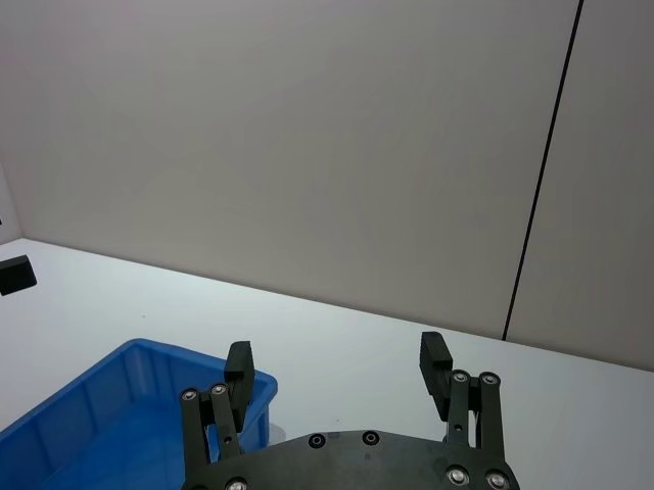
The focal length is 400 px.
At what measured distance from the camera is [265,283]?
2.270ft

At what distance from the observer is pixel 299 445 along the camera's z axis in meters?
0.103

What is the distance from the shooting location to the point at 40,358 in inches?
19.92

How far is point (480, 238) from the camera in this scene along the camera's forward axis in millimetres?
530

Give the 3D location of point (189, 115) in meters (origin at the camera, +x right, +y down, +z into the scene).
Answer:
(-0.210, -0.202, 0.622)

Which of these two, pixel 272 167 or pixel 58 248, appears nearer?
pixel 272 167

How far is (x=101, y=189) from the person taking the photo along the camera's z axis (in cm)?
74.8

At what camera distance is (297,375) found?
0.489 meters

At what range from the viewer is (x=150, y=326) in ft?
1.886

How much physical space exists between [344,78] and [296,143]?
0.112 m

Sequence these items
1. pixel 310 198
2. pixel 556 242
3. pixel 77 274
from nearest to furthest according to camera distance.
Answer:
1. pixel 556 242
2. pixel 310 198
3. pixel 77 274

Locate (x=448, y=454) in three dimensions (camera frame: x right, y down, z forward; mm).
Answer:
(30, 52, 98)

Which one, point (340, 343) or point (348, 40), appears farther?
point (340, 343)

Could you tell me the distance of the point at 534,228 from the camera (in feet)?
1.644

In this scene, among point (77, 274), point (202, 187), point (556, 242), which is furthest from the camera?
point (77, 274)

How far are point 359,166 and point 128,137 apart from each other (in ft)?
1.338

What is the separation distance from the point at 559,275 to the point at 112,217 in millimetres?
755

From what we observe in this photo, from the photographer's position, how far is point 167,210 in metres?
0.711

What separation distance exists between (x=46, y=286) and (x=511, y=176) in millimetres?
739

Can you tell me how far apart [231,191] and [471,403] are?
0.564 metres

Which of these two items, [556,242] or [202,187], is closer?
[556,242]

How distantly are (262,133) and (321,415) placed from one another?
0.392 metres

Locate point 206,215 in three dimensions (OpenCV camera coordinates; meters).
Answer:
(-0.200, -0.050, 0.683)
